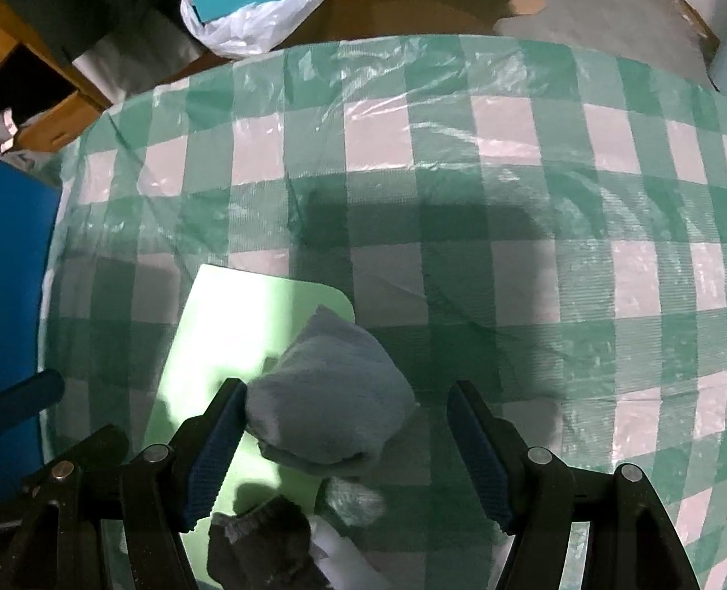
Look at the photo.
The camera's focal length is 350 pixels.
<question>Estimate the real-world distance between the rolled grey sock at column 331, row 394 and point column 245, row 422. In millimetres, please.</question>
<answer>Estimated: 32 mm.</answer>
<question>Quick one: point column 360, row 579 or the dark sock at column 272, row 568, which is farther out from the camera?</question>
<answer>Point column 360, row 579 is further.</answer>
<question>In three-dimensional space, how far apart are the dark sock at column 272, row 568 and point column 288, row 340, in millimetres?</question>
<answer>Just about 91 mm.</answer>
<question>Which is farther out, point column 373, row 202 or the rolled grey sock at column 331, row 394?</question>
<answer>Point column 373, row 202 sits farther back.</answer>
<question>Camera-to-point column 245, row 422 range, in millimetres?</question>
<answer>The camera is 105 mm from point column 245, row 422.</answer>
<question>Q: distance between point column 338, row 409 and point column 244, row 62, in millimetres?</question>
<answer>Approximately 175 mm.</answer>
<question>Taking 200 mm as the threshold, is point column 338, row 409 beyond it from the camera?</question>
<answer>no</answer>
